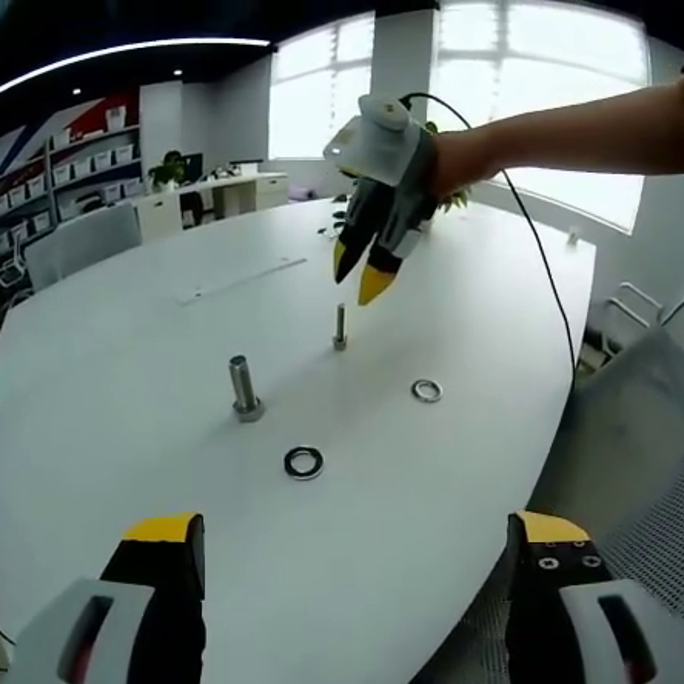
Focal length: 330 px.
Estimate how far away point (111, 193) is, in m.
2.948
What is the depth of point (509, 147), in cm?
21.2
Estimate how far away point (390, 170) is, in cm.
22.0
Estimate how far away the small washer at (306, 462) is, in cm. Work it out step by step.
True size ≈ 3.4 cm
Endpoints: (284, 462), (322, 462)
Size in the image = 322 - 284 = 38 px
Depth = focal length × true size / size in the image = 330 × 3.4 / 38 = 29.5 cm
